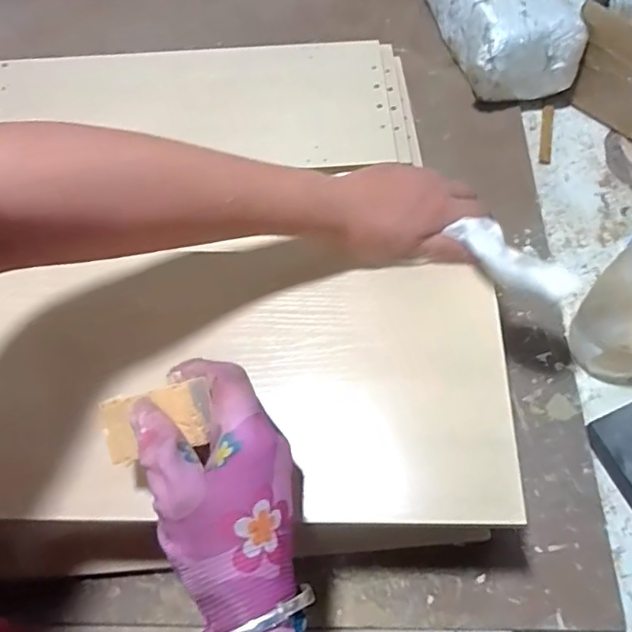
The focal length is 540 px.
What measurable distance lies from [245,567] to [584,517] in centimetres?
28.0

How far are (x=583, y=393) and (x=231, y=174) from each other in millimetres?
361

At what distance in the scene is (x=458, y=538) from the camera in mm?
406

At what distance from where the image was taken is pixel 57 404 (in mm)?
384

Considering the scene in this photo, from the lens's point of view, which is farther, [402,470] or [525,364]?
[525,364]

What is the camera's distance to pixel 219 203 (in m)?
0.320

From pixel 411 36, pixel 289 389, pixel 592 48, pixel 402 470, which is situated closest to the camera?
pixel 402 470

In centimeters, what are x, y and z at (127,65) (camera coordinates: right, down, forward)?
(-21.7, -29.2, 63.7)

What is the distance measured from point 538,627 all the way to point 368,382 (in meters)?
0.213

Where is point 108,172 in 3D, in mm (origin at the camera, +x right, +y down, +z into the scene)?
(-104, -74, 283)

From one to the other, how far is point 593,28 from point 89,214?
1.876 ft

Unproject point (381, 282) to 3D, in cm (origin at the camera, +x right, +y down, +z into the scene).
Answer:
(5.0, -2.5, 40.1)

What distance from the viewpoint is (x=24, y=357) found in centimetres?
39.9

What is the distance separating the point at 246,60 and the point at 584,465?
55.0cm

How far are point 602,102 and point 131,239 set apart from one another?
1.924 feet

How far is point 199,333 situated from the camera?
0.396 meters

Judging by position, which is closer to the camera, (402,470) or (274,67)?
(402,470)

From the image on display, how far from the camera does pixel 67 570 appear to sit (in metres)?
0.417

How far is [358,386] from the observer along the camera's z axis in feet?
1.199

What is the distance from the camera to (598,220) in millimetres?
559

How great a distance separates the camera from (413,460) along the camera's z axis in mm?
338

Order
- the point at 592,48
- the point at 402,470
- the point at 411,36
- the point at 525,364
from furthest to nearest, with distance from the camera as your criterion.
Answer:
the point at 411,36
the point at 592,48
the point at 525,364
the point at 402,470

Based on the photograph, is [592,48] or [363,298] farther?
[592,48]
